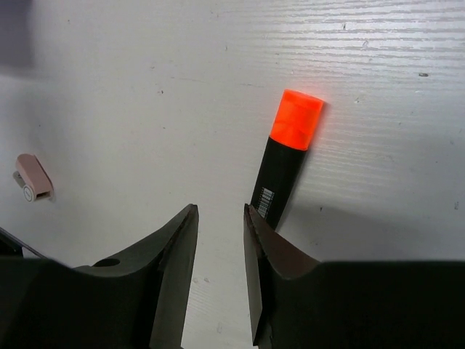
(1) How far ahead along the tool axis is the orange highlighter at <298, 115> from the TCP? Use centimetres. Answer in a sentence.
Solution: The orange highlighter at <298, 115> lies ahead of the gripper tips, along the gripper axis, by 6.0 centimetres.
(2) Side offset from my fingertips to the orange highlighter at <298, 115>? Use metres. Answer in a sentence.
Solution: I need to move sideways to line up with the orange highlighter at <298, 115>, and the move is 0.047 metres to the right.
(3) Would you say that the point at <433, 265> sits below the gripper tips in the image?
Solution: Yes.
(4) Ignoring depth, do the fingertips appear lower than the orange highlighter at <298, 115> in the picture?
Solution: Yes.
